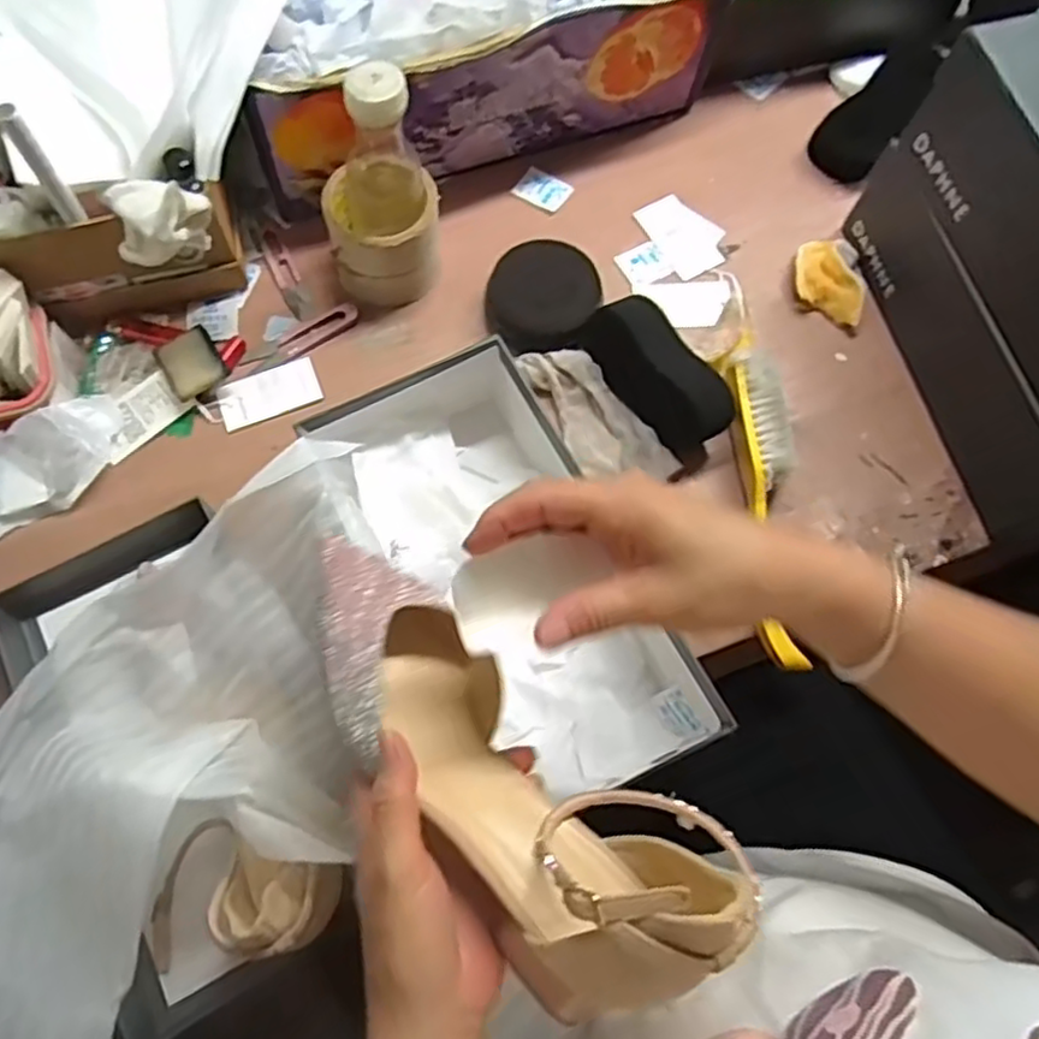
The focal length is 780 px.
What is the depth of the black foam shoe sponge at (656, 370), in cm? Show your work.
Endpoints: (597, 309), (714, 437)
Real size ~ 13.2 cm
Apparent size = sqrt((714 - 597)**2 + (437 - 309)**2) = 173 px
Distance from the camera = focal length * real size / apparent size = 780 * 13.2 / 173 = 59.5 cm
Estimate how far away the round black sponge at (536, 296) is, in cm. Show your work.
Endpoints: (484, 296), (603, 296)
Real size ~ 9.8 cm
Apparent size = 603 - 484 = 119 px
Distance from the camera = focal length * real size / apparent size = 780 * 9.8 / 119 = 64.2 cm
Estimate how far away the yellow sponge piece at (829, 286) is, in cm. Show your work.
Endpoints: (839, 240), (839, 328)
Real size ~ 7.2 cm
Apparent size = 328 - 240 = 88 px
Distance from the camera = focal length * real size / apparent size = 780 * 7.2 / 88 = 63.8 cm
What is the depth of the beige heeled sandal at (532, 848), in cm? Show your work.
Endpoints: (381, 649), (750, 942)
Real size ~ 21.2 cm
Apparent size = sqrt((750 - 381)**2 + (942 - 649)**2) = 471 px
Distance from the camera = focal length * real size / apparent size = 780 * 21.2 / 471 = 35.1 cm
